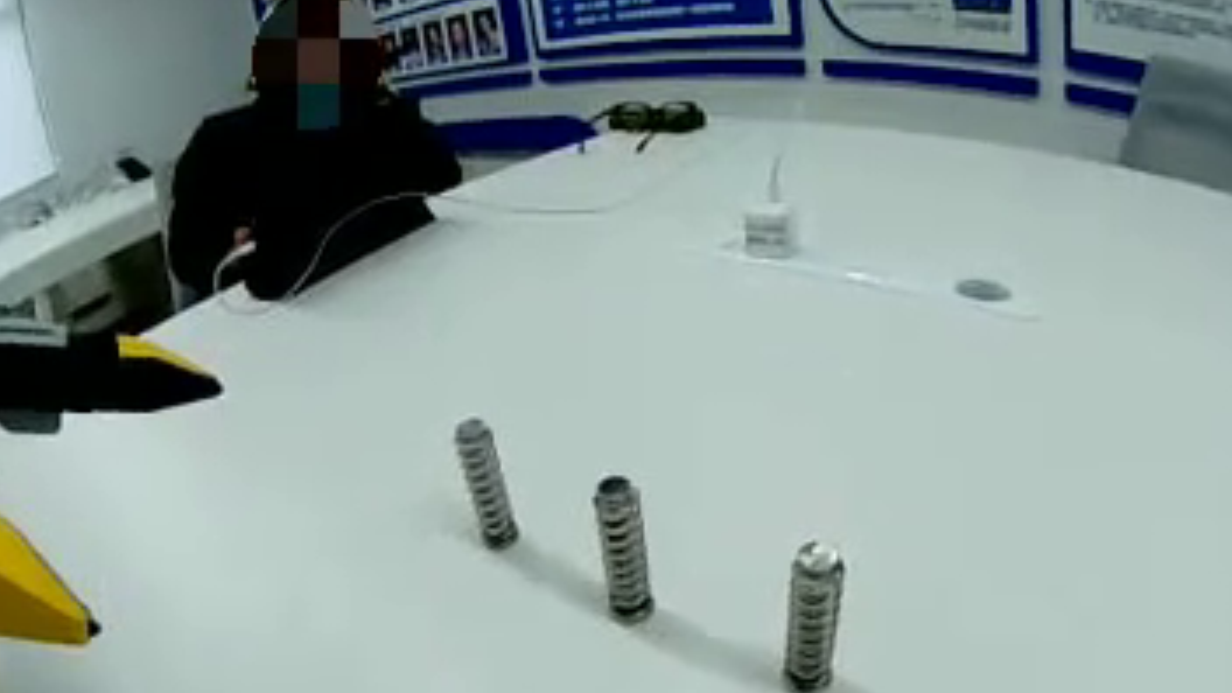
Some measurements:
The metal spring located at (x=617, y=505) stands 2.2 inches high.
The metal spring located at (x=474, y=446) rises 2.2 inches from the work surface.
